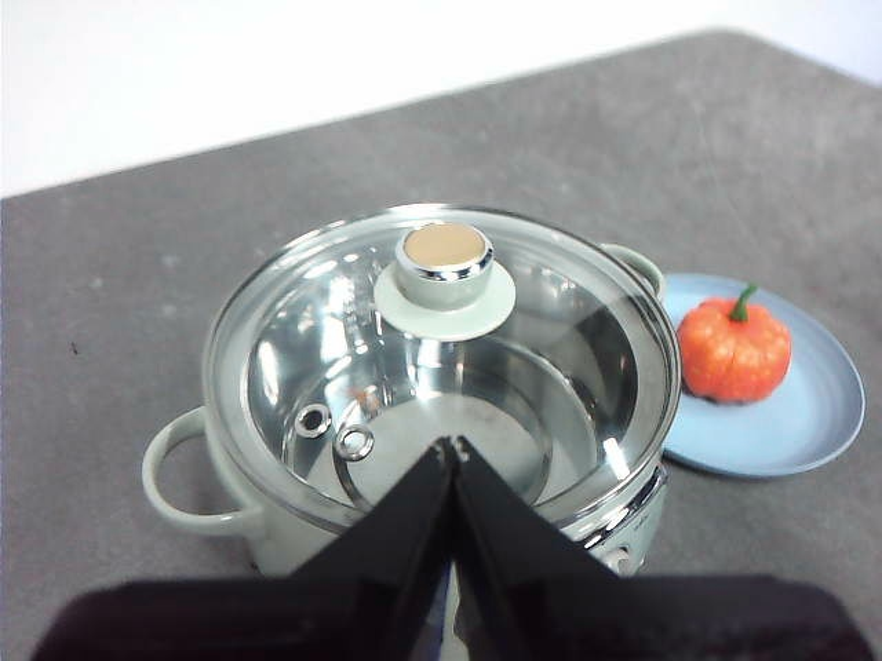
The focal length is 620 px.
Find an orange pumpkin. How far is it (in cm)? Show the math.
Pixel: (733, 343)
Opposite edges: (717, 298), (751, 401)
Span in pixels = sqrt((751 - 717)**2 + (401 - 298)**2) = 108 px
Real span ~ 7.9 cm
Distance from the camera = focal length * real span / span in pixels = 620 * 7.9 / 108 = 45.4 cm
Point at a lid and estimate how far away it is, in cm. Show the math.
Pixel: (403, 327)
Opposite edges: (204, 370), (677, 362)
Span in pixels = sqrt((677 - 204)**2 + (370 - 362)**2) = 473 px
Real span ~ 23.5 cm
Distance from the camera = focal length * real span / span in pixels = 620 * 23.5 / 473 = 30.8 cm
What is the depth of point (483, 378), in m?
0.42
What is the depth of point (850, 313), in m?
0.55
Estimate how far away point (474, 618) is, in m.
0.10
